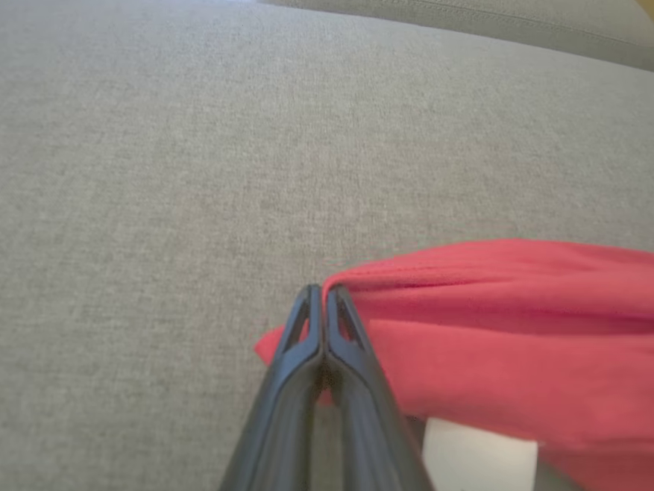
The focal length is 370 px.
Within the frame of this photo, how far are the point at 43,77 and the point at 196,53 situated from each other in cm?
7.8

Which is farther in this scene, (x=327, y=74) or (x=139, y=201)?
(x=327, y=74)

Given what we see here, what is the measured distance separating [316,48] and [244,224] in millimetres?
145

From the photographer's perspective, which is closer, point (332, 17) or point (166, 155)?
point (166, 155)

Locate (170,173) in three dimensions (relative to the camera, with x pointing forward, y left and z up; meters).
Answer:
(0.149, 0.064, 0.029)

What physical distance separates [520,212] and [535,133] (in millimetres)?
66

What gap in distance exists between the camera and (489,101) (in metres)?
0.21

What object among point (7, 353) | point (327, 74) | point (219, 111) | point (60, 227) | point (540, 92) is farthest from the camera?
point (540, 92)

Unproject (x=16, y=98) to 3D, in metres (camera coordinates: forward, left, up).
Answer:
(0.168, 0.147, 0.070)

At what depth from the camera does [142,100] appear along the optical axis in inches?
6.91

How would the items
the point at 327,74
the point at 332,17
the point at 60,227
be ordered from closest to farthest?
the point at 60,227 < the point at 327,74 < the point at 332,17

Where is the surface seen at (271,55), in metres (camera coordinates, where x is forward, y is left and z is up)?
(0.213, 0.032, 0.109)

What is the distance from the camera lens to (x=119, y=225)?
0.432ft

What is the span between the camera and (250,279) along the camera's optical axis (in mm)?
125

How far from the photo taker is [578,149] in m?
0.20

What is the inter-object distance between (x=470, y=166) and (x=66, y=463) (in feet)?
0.61

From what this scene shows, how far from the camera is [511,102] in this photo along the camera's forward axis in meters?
0.22

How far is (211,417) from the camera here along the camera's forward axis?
10.0cm

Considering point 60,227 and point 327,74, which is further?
point 327,74

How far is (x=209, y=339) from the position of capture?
0.11m

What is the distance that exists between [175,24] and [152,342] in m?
0.21

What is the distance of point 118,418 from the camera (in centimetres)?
9.7

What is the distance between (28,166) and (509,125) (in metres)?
0.23
